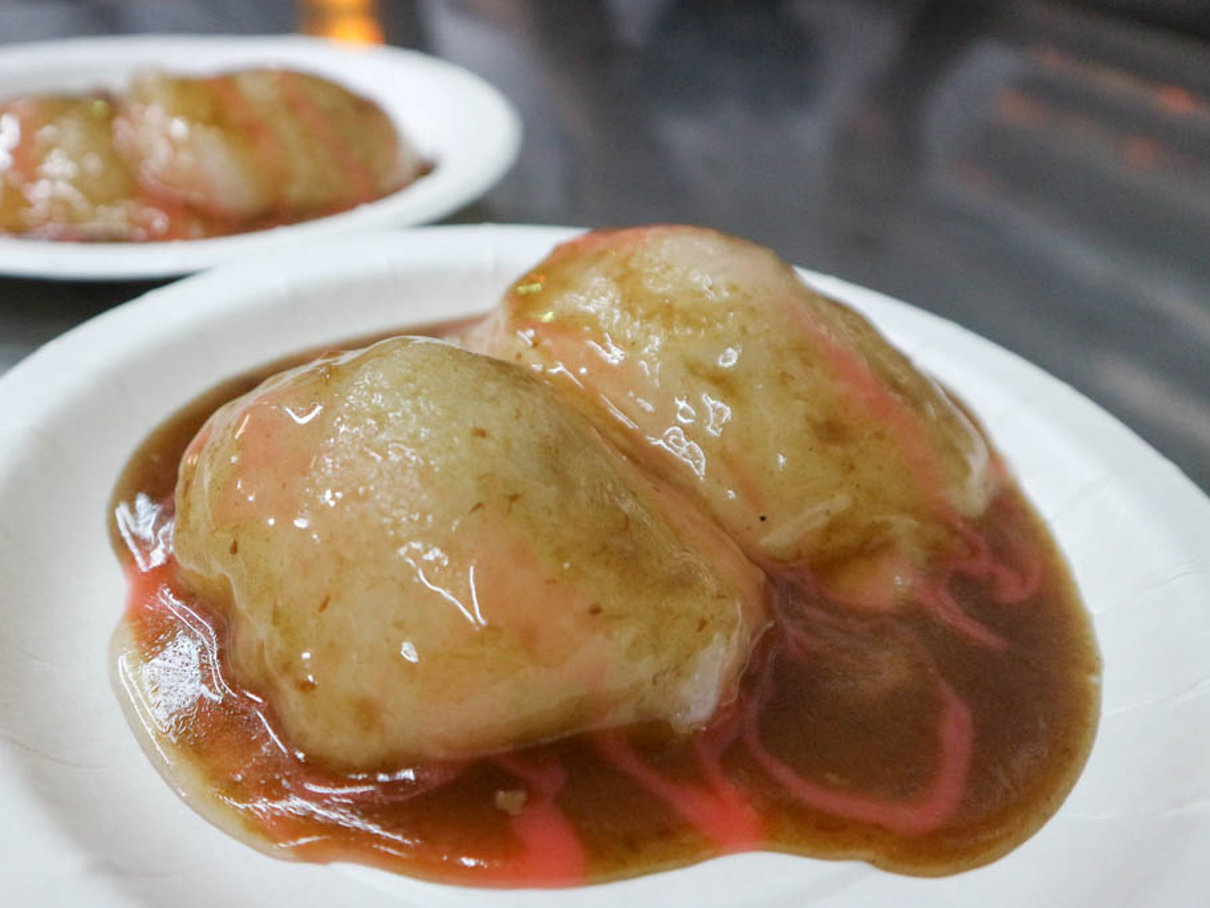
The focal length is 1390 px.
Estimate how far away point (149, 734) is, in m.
0.169
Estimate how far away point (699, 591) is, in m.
0.173
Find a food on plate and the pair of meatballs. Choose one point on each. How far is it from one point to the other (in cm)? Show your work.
Food on plate: at (599, 594), depth ≈ 16.6 cm
Pair of meatballs: at (564, 501), depth ≈ 17.0 cm
Offset in the image plane ≈ 1.2 cm
Depth offset = 17.0 - 16.6 = 0.4 cm
Total distance = sqrt(offset in the image plane^2 + depth offset^2) = sqrt(1.2^2 + 0.4^2) = 1.3 cm
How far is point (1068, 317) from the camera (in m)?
0.293
